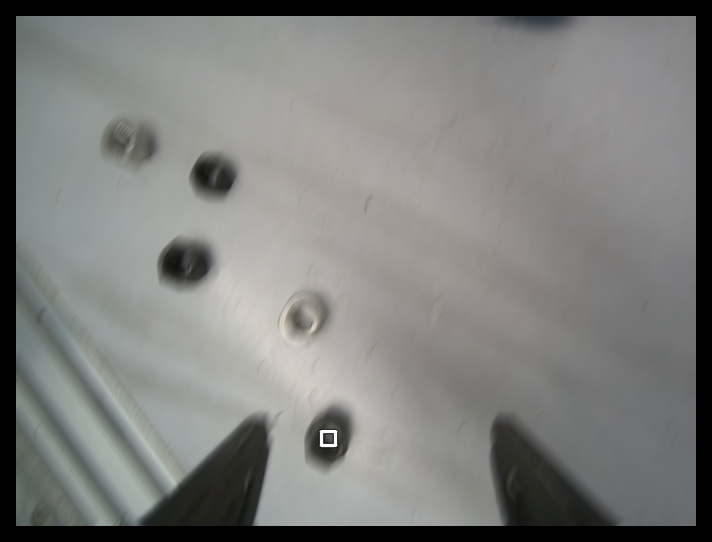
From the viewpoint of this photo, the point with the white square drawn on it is 169 millimetres away.
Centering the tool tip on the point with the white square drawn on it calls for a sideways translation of 32 millimetres left.
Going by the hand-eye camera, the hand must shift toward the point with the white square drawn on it down.
